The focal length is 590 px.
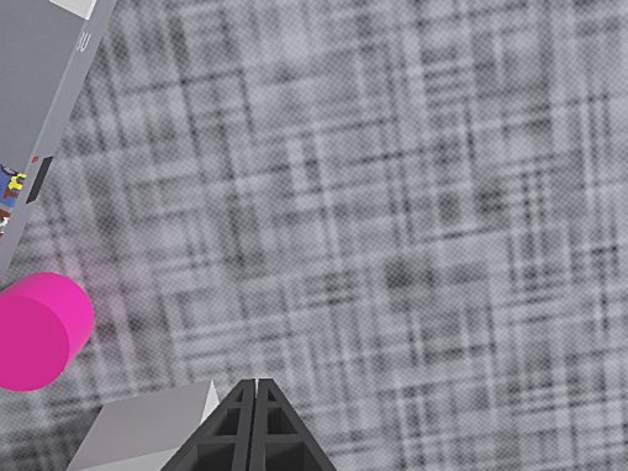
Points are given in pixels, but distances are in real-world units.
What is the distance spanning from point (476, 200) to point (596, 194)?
0.157ft

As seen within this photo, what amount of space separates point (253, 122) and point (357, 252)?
2.63 inches

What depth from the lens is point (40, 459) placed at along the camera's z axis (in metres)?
0.258

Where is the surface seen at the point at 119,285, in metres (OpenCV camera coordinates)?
(-0.081, 0.021, 0.241)

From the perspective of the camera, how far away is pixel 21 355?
0.707 ft

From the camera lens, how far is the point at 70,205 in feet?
0.761

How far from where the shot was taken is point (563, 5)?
22.3cm

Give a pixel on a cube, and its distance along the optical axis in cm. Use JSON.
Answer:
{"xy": [135, 445], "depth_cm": 21.3}

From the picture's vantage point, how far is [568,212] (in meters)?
0.242

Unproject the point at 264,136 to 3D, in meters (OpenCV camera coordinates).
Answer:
(-0.019, -0.039, 0.229)

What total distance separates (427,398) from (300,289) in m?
0.074

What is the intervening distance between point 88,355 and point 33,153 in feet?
0.297

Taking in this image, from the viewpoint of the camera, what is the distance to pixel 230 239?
0.238 metres

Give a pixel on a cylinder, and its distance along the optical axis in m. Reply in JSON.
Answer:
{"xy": [30, 332], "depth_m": 0.214}

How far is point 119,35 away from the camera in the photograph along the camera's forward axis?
0.714 feet

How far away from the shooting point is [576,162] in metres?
0.238
